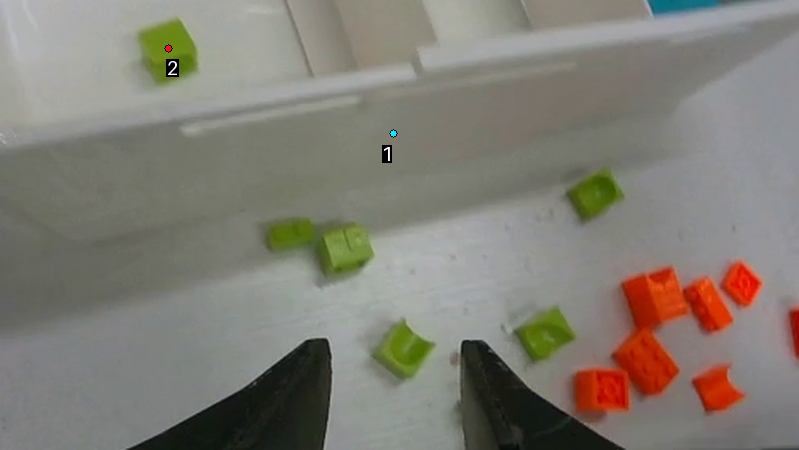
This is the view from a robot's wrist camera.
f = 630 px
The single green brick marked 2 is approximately 19 mm in width.
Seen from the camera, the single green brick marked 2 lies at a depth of 219 mm.
